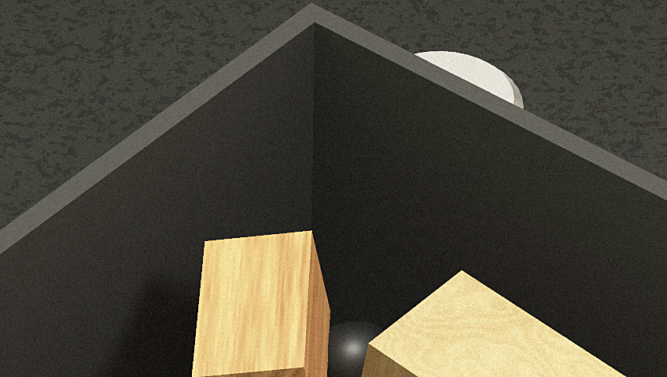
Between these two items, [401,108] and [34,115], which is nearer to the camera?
[401,108]

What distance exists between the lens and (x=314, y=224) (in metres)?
1.192

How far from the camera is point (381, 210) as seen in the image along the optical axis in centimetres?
115.8

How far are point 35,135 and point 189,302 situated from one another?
221 millimetres

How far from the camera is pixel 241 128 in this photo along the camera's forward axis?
1.115 metres

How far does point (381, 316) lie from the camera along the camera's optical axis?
47.06 inches

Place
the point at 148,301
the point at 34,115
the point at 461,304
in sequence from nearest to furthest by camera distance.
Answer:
the point at 461,304, the point at 148,301, the point at 34,115

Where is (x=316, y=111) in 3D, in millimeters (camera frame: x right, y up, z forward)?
(-7, 31, 1152)

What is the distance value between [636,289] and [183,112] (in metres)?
0.182

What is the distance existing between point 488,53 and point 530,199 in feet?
0.980

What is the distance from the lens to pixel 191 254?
3.695 feet

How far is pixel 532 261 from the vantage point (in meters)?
1.114

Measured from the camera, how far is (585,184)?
3.515 ft

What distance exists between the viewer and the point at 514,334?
1.032m

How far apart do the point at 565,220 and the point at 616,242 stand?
23 millimetres

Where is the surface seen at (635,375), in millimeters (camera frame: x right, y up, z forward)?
(116, -72, 1109)

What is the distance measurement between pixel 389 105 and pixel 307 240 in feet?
0.306

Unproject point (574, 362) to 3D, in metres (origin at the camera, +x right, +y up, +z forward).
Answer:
(0.086, -0.062, 1.025)

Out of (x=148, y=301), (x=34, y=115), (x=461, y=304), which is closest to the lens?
(x=461, y=304)

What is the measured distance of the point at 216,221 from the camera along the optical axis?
1.131 m

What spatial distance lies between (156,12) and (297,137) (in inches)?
10.70

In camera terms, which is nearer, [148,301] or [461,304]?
[461,304]
